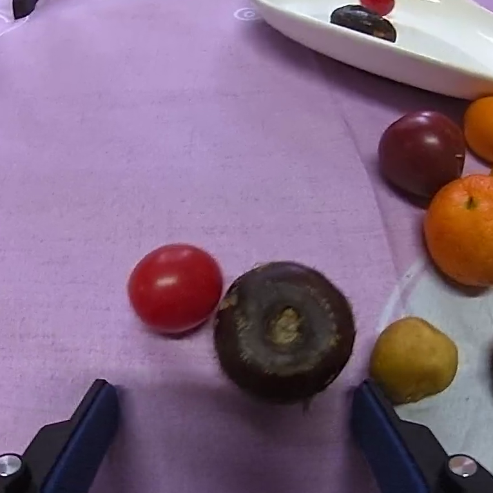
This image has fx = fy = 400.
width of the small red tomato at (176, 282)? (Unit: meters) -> Approx. 0.029 meters
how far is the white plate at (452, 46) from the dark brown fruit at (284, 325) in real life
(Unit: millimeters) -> Approx. 299 millimeters
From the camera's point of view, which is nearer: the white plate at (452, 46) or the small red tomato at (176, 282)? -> The small red tomato
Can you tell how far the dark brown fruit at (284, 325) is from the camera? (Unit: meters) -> Approx. 0.113 meters
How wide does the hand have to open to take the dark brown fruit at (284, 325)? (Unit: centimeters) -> Approx. 4.1 centimeters
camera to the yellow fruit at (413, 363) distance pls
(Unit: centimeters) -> Approx. 10.4 centimeters
